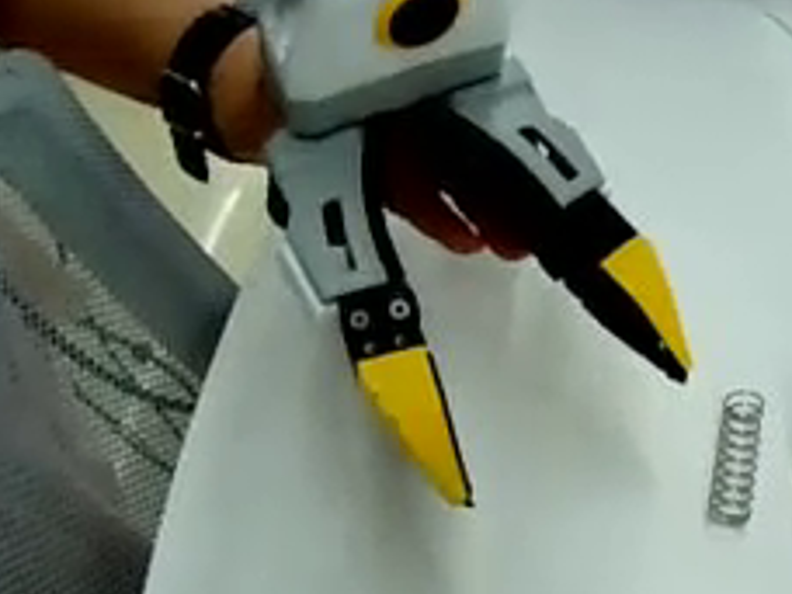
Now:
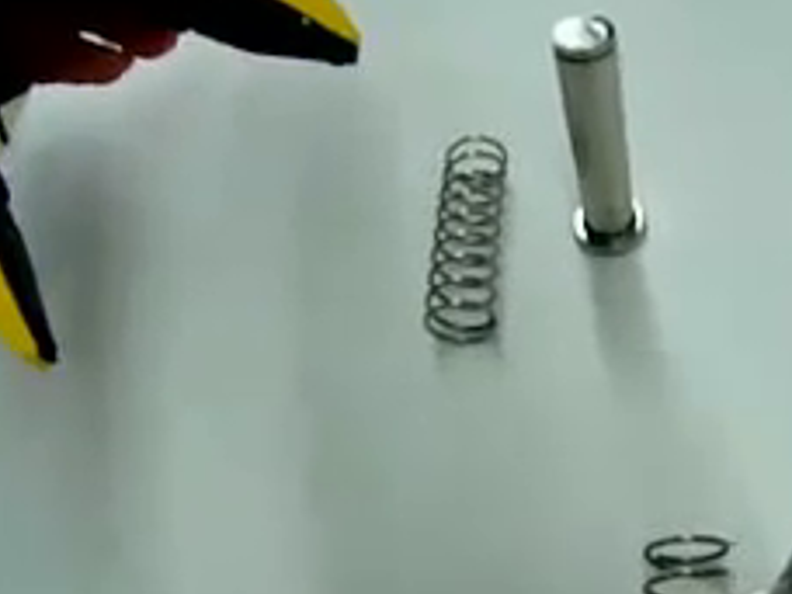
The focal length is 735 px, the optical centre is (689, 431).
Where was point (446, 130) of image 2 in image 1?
[724, 382]
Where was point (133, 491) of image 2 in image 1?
[461, 550]
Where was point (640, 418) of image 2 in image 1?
out of view
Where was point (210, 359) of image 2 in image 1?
[536, 476]
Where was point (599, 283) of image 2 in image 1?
out of view
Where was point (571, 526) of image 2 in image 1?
out of view
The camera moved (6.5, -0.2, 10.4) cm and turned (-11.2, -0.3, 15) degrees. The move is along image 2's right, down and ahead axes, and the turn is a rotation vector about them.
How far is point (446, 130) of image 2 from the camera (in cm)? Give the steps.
Match in image 1: (724, 382)
Lens distortion: too large to triangulate
Estimated depth ≈ 18.1 cm
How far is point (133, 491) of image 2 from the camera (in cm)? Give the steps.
Match in image 1: (461, 550)
Lens distortion: too large to triangulate
Estimated depth ≈ 13.9 cm
